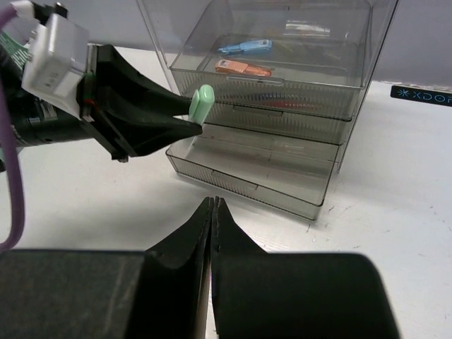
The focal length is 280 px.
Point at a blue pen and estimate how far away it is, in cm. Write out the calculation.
Location: (255, 46)
Endpoints: (218, 49), (271, 45)
Apparent size = √((271 - 218)² + (49 - 45)²) = 53 px
Actual size ≈ 8.4 cm
Distance = focal length × actual size / apparent size = 280 × 8.4 / 53 = 44.4 cm
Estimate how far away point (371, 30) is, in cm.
34.0
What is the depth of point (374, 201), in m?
0.389
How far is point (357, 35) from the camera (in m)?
0.397
